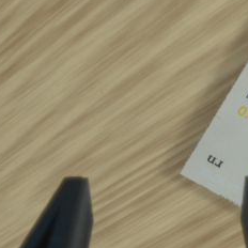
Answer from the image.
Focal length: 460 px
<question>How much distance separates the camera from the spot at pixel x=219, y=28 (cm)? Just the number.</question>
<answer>34.4</answer>
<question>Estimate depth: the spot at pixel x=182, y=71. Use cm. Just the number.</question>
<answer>36.3</answer>
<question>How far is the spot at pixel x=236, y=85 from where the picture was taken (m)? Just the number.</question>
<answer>0.346</answer>
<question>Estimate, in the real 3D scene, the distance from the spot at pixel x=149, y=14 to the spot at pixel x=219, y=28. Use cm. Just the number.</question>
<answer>5.6</answer>
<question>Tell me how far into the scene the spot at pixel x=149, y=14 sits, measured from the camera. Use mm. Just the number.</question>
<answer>354</answer>
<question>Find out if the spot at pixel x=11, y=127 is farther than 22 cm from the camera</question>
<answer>Yep.</answer>
